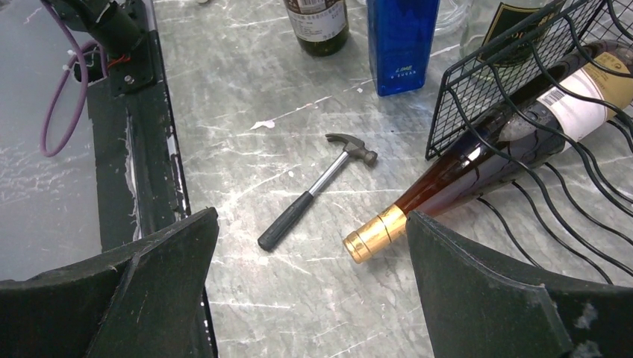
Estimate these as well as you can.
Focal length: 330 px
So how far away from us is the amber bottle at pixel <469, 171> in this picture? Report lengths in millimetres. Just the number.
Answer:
299
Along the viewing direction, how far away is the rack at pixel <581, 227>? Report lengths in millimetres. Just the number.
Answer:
321
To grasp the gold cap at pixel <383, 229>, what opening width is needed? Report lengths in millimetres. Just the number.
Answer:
27
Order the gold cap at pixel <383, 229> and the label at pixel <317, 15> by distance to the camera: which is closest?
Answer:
gold cap
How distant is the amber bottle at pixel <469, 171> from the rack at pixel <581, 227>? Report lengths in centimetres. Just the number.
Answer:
13.7
